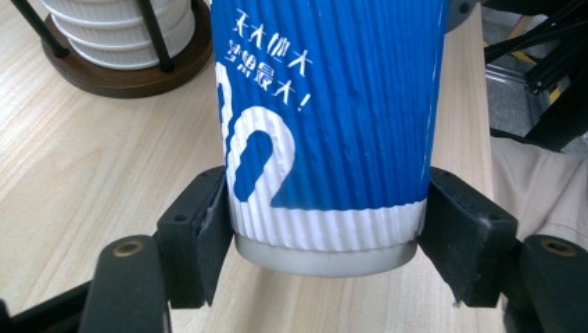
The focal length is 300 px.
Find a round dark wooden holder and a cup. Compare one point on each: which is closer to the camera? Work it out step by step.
Round dark wooden holder: pixel (132, 77), depth ≈ 18.2 cm
Cup: pixel (326, 125), depth ≈ 5.8 cm
Compare the depths: 5.8 < 18.2
Closer to the camera: cup
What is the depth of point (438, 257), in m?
0.08
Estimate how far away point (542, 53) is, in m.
1.31
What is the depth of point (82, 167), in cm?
16.2
